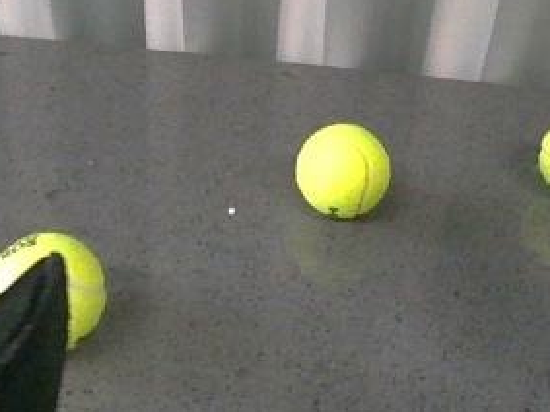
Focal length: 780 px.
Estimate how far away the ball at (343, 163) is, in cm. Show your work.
Real size: about 6.5 cm
Opposite edges: (343, 125), (343, 218)
Size in the image = 218 - 125 = 93 px
Distance = focal length * real size / size in the image = 780 * 6.5 / 93 = 54.5 cm
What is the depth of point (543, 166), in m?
0.59
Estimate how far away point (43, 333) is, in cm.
9.0
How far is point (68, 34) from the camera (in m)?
0.79
